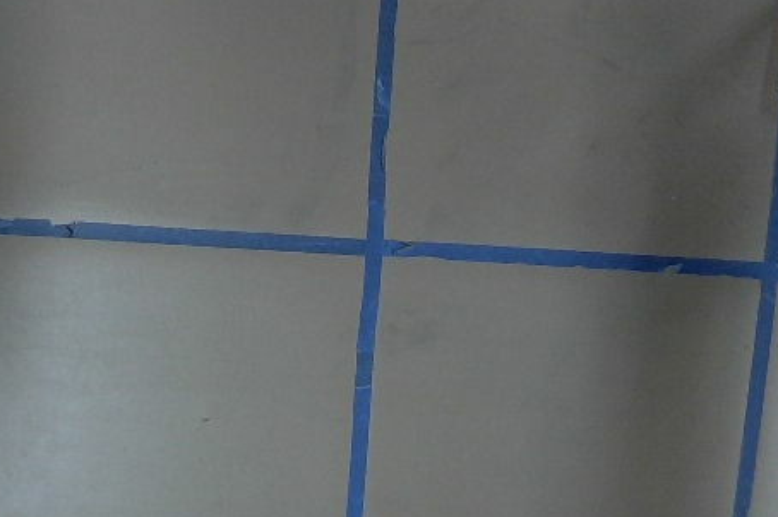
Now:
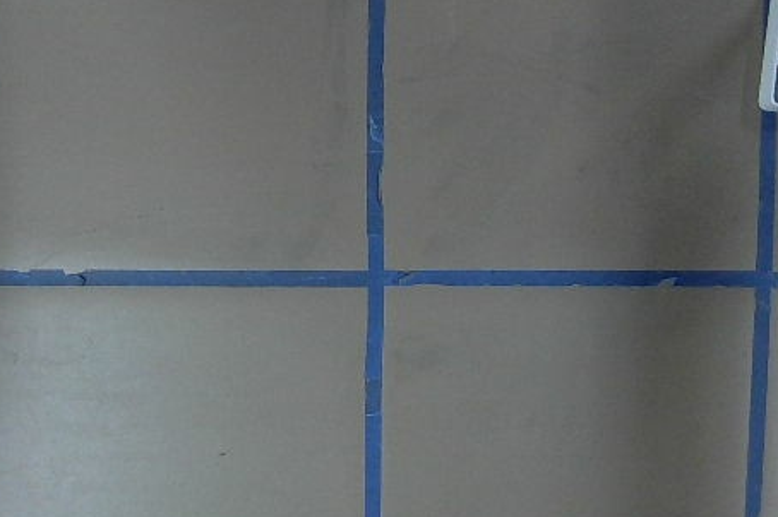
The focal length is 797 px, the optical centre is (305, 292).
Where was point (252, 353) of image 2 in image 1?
[242, 318]
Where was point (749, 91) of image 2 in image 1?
[770, 76]
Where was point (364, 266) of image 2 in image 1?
[362, 234]
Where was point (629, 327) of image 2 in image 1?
[631, 313]
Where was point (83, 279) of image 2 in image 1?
[70, 231]
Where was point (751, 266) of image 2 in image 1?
[759, 257]
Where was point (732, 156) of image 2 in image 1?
[748, 142]
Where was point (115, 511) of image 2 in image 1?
[92, 472]
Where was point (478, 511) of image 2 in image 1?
[465, 491]
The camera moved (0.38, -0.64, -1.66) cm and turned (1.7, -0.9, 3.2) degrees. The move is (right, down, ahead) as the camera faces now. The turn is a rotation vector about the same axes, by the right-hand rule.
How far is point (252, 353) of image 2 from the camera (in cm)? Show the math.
In image 1: (242, 318)
Lens distortion: small
Without the rotation = (242, 318) rotated by (-1.7, 0.9, -3.2) degrees = (257, 345)
Parallax in y = 345 − 353 = -8 px, too small to triangulate
Estimated depth ≈ 49.1 cm
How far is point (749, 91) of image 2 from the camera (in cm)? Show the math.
In image 1: (770, 76)
Lens distortion: small
Without the rotation = (770, 76) rotated by (-1.7, 0.9, -3.2) degrees = (771, 73)
Parallax in x = 771 − 749 = 22 px
Pixels from centre = 771 − 305 = 466 px
Depth = (focal length × move right − pixels from centre × move ahead) ÷ parallax = (797 × 0.38 − 466 × (-1.66)) ÷ 22 = (302.86 − (-773.56)) ÷ 22 = 1076.42 ÷ 22 = 48.9 cm
